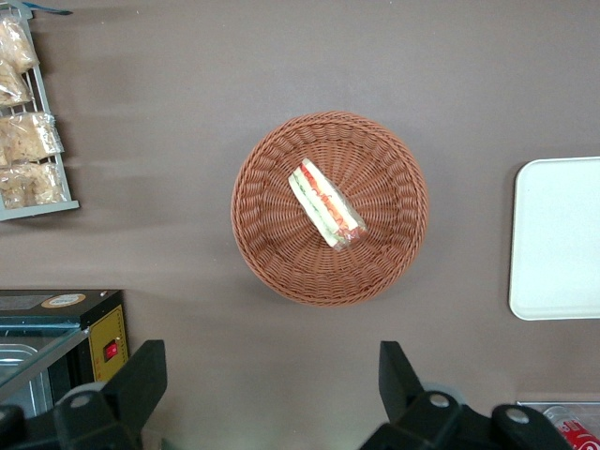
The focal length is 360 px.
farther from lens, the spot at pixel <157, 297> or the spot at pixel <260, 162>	The spot at pixel <157, 297>
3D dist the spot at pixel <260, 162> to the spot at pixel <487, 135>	356 mm
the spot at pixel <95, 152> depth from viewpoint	598 mm
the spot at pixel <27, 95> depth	565 mm
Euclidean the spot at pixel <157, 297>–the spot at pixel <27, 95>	380 mm
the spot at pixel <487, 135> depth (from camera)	563 mm
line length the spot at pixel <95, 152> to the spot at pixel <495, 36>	653 mm
